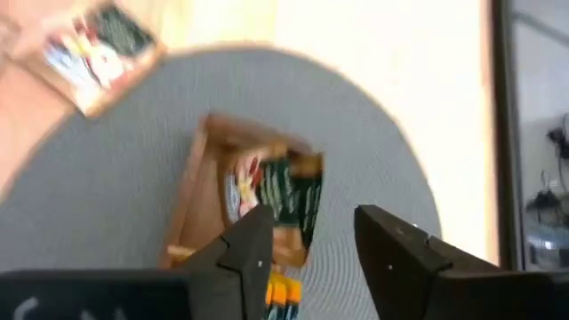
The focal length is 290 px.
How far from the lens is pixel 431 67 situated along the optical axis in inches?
13.25

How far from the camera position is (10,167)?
0.182 meters

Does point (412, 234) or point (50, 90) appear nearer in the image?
point (412, 234)

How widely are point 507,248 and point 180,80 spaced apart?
0.389 meters

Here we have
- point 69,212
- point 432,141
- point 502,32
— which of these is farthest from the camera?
point 502,32

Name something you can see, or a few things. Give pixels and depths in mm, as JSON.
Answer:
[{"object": "pale packet", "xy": [271, 190], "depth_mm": 178}]

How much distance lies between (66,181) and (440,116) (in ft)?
1.180

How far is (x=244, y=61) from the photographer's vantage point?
0.821 ft

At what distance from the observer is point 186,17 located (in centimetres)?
23.8

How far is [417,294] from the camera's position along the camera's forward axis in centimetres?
6.4

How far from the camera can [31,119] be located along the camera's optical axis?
18.9 cm

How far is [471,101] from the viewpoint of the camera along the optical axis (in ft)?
1.163

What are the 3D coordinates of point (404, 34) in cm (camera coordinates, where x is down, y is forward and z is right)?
(-14.6, 32.9, 13.7)

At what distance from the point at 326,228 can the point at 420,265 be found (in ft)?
0.645

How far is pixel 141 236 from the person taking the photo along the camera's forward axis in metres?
0.203

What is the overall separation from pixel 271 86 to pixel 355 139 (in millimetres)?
95

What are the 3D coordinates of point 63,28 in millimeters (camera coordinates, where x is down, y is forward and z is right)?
(-94, 203, -159)

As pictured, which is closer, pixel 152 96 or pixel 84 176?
pixel 84 176
